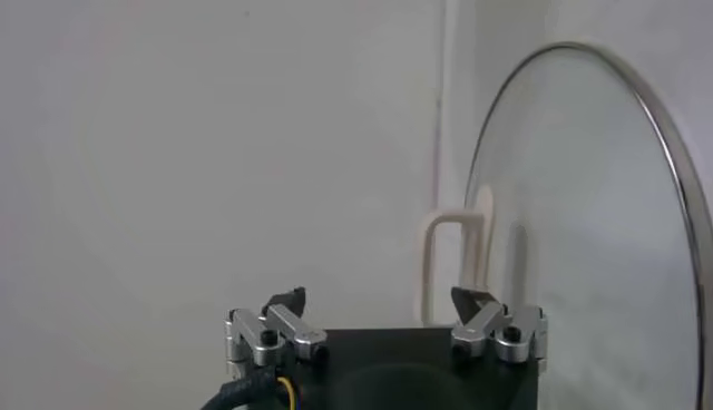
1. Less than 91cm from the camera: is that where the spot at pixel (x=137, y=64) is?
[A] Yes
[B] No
A
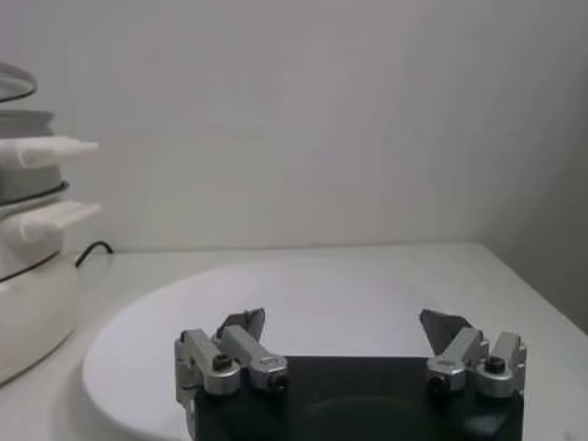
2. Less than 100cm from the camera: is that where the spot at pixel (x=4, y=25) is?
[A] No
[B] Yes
B
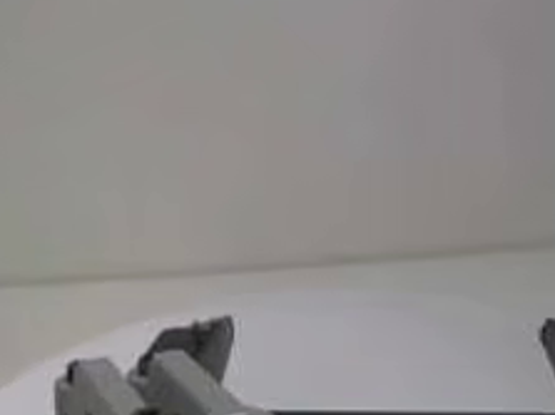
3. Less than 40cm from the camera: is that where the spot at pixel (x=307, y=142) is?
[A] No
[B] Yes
A
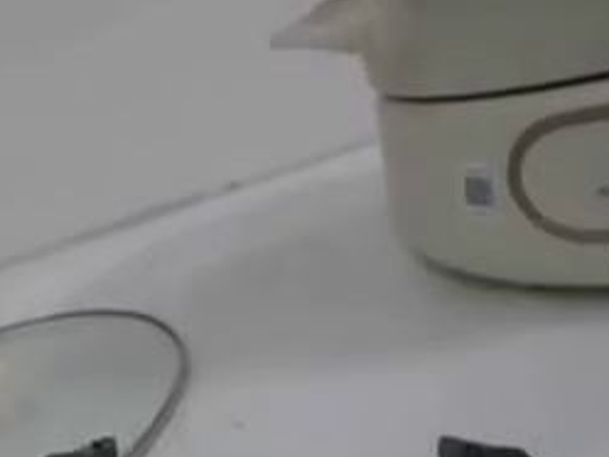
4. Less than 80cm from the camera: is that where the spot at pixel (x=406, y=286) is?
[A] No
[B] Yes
B
